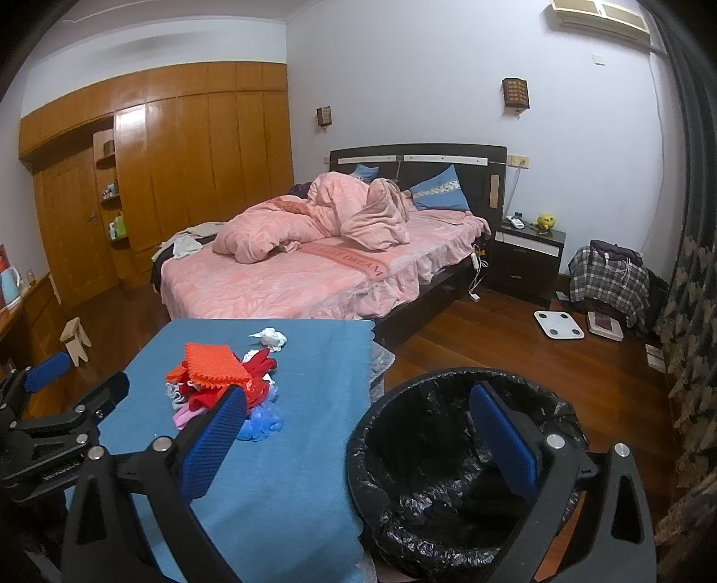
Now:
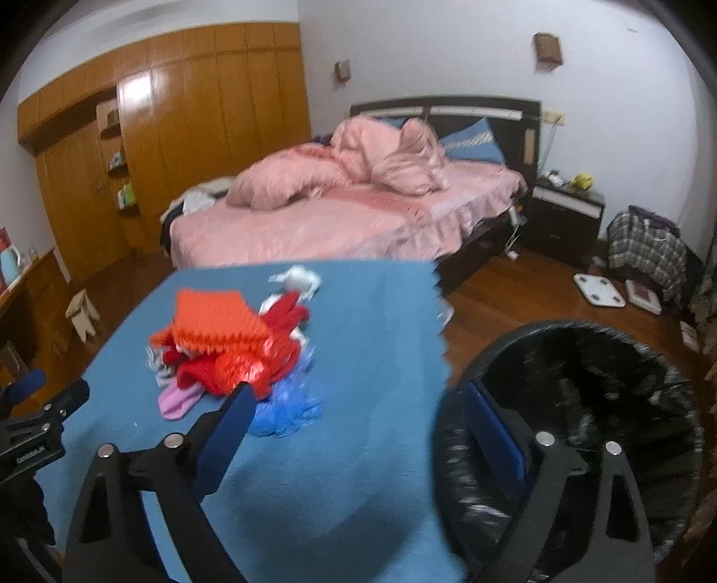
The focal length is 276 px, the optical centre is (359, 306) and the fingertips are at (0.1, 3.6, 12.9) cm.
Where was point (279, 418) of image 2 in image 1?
[255, 429]
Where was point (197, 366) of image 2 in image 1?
[203, 396]
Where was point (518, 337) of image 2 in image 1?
[421, 381]
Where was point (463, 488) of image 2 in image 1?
[357, 471]
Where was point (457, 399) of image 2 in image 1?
[364, 422]
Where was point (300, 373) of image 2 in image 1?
[268, 402]
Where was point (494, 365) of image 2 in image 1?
[395, 402]
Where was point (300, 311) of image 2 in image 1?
[270, 361]
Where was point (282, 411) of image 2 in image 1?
[256, 424]
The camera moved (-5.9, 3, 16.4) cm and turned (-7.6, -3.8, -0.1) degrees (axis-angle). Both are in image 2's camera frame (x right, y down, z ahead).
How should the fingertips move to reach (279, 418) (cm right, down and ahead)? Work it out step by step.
In image 1: (255, 429)
Lens distortion: too large to triangulate
Depth by eye ≈ 22.9 cm
Right of the camera ≈ -7.2 cm
Down from the camera ≈ 10.2 cm
Offset = (right, down, depth) - fingertips = (-7.2, 10.2, 22.9) - (0.1, 3.6, 12.9) = (-7.3, 6.6, 10.0) cm
Between the fingers? no
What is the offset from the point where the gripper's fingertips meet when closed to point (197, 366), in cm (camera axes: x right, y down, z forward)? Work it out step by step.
In image 1: (203, 396)
Lens distortion: too large to triangulate
Depth by eye ≈ 24.8 cm
Right of the camera ≈ -16.9 cm
Down from the camera ≈ 6.3 cm
Offset = (right, down, depth) - fingertips = (-16.9, 6.3, 24.8) - (0.1, 3.6, 12.9) = (-17.0, 2.7, 11.9) cm
Between the fingers? no
